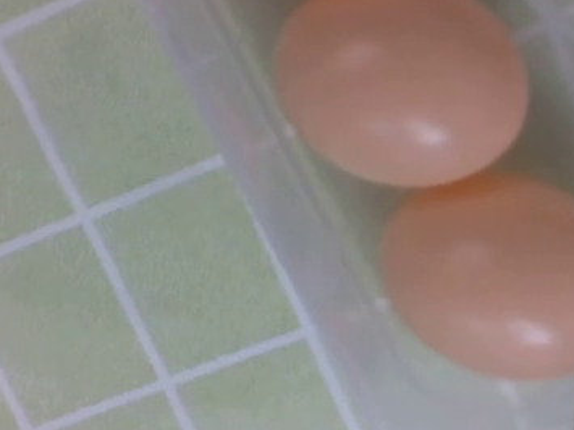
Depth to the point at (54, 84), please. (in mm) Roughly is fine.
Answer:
Depth: 239 millimetres.
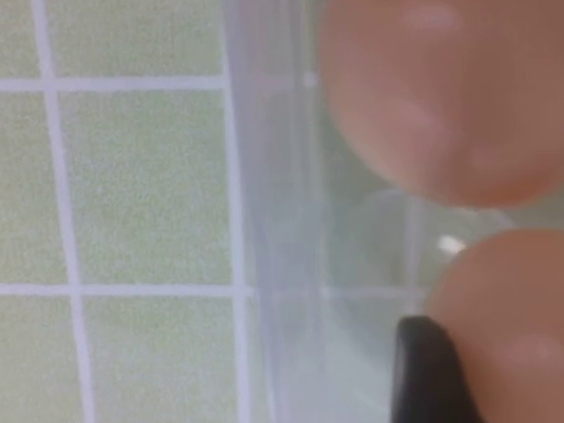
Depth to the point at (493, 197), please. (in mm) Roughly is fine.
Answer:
Depth: 133 millimetres.
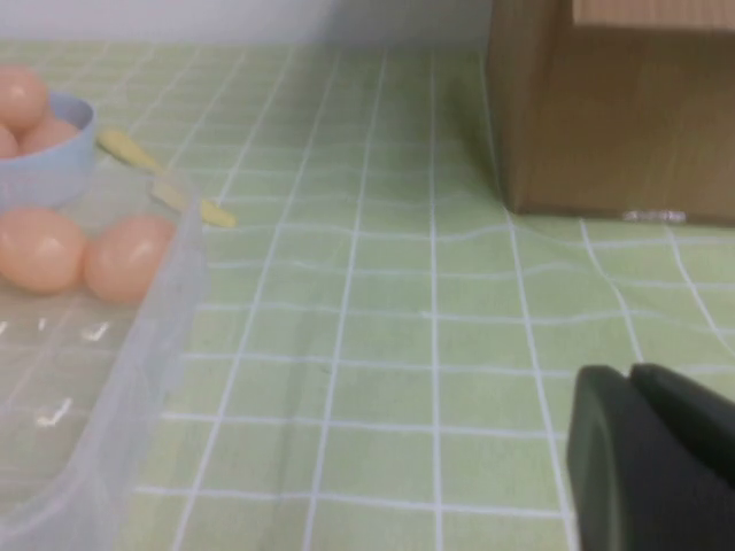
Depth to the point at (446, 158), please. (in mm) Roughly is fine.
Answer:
Depth: 499 millimetres.
